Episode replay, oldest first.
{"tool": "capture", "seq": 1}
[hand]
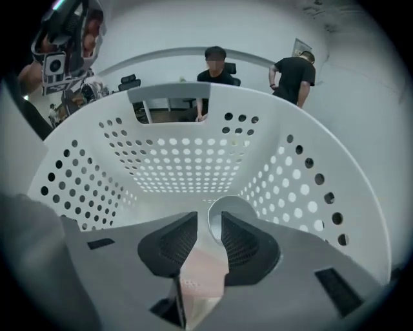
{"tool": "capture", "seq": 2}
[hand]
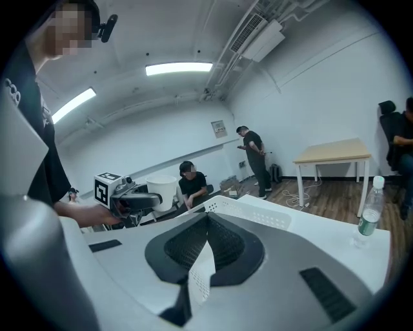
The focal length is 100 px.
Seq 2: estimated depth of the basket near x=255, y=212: 0.28 m
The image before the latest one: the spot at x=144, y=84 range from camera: 1.78 m
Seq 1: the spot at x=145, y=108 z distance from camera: 1.40 m
